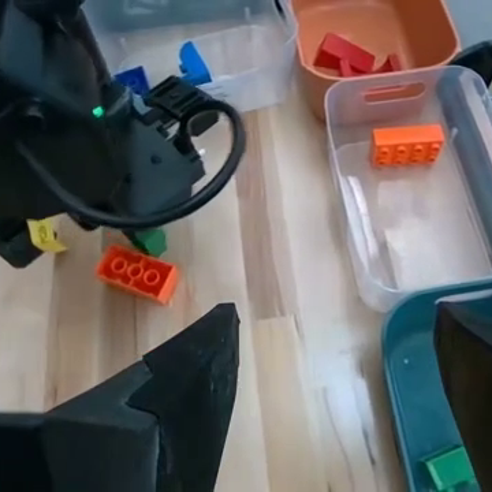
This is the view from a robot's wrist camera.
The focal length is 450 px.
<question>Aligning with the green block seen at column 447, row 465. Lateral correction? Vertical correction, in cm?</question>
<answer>9.7 right / 19.1 down</answer>
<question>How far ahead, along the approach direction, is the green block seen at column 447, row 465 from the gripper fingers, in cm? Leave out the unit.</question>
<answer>13.6</answer>
